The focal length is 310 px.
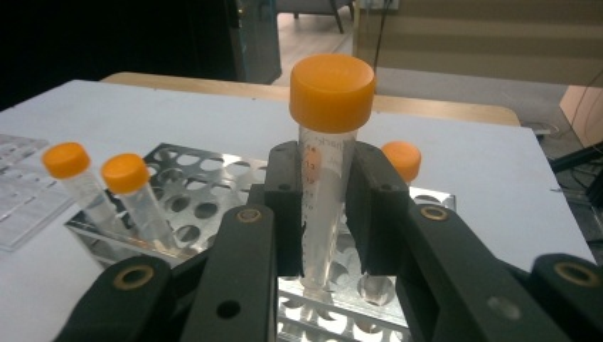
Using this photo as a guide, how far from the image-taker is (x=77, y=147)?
0.575 feet

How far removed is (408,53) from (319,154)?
154.5 centimetres

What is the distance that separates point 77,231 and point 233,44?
1.54 metres

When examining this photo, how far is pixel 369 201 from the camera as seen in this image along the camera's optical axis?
78 millimetres

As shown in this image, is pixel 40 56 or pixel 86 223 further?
pixel 40 56

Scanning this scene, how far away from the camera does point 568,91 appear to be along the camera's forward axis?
5.892 ft

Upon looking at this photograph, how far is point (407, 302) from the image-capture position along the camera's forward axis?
0.07 m

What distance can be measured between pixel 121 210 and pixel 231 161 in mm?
84

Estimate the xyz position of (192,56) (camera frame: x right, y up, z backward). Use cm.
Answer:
(-52.3, 56.0, -149.0)

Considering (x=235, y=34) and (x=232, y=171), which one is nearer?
(x=232, y=171)

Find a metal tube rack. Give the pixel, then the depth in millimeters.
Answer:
(198,177), 232 millimeters

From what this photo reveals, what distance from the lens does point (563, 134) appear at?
158.8 cm

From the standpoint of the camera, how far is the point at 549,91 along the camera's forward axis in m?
1.95

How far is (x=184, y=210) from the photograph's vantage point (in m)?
0.20

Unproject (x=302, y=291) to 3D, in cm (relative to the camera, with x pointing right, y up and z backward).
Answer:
(0.1, -6.0, -15.4)

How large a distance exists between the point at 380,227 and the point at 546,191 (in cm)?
32.1

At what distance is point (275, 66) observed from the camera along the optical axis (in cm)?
212.1
